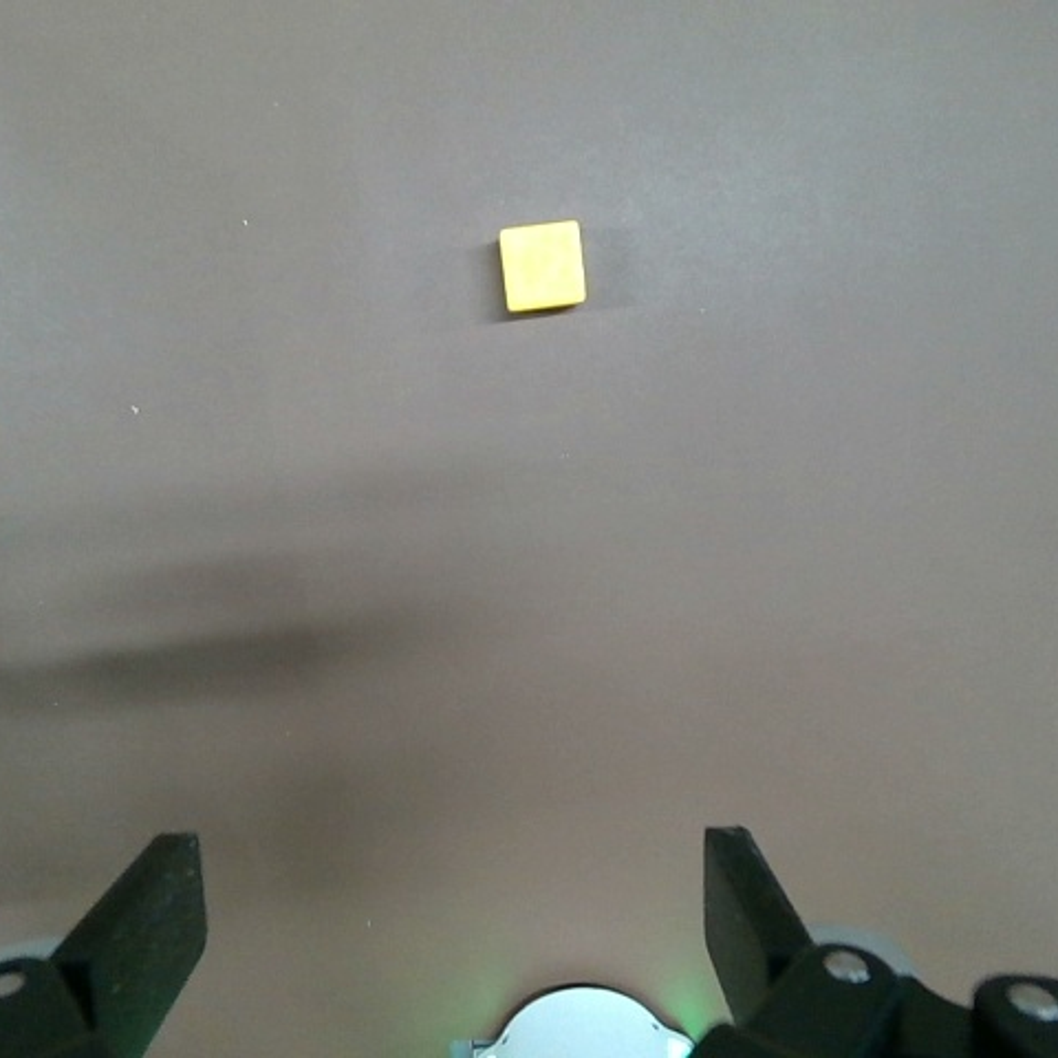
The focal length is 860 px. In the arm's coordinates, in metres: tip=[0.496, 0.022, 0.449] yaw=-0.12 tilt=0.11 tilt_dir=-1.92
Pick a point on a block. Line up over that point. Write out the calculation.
Block: at (541, 265)
Going straight down, the gripper lands at: (503, 478)
Gap right in the image ≈ 0.027 m
Gap up in the image ≈ 0.140 m
Image right, in the arm's axes = (cos(yaw), sin(yaw)) = (cos(-0.12), sin(-0.12)) = (0.993, -0.120)
Image up, in the arm's axes = (-sin(yaw), cos(yaw)) = (0.120, 0.993)
Move = gap right × image right + gap up × image up = 0.027 × (0.993, -0.120) + 0.140 × (0.120, 0.993) = (0.044, 0.136) m
Goal = tip + move = (0.496, 0.022) + (0.044, 0.136) = (0.540, 0.158) m
Distance to move = √(0.044² + 0.136²) = 0.143 m
Already lined up (within 0.02 m)? 0.143 ≥ 0.02, so no
